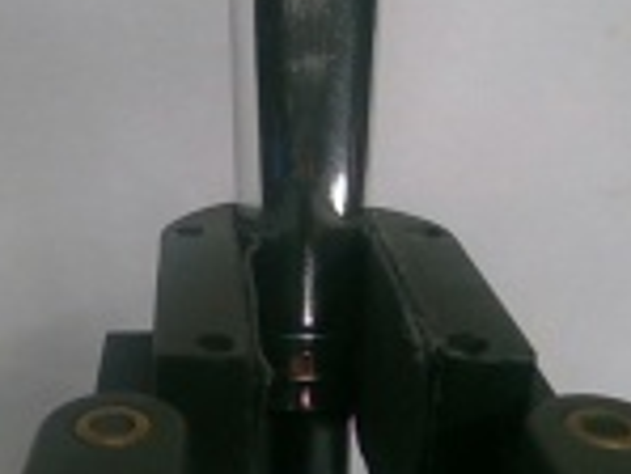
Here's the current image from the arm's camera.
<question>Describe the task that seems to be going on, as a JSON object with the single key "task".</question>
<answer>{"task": "gripping or positioning around a shiny, dark, rod-like object"}</answer>
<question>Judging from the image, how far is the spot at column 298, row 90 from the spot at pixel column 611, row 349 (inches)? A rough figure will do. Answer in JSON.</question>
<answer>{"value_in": 5}</answer>
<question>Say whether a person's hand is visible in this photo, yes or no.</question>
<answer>No, there is no person's hand in view.</answer>
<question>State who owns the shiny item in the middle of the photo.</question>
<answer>I can't tell who owns it from the photo.</answer>
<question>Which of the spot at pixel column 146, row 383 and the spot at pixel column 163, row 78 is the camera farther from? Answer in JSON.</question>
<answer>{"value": "spot at pixel column 163, row 78"}</answer>
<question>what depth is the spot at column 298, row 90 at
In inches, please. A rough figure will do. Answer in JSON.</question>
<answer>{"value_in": 3}</answer>
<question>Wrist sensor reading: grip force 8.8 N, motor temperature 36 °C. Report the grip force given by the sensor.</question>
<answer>8.8 N</answer>
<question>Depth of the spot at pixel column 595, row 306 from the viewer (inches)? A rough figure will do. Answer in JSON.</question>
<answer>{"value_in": 8}</answer>
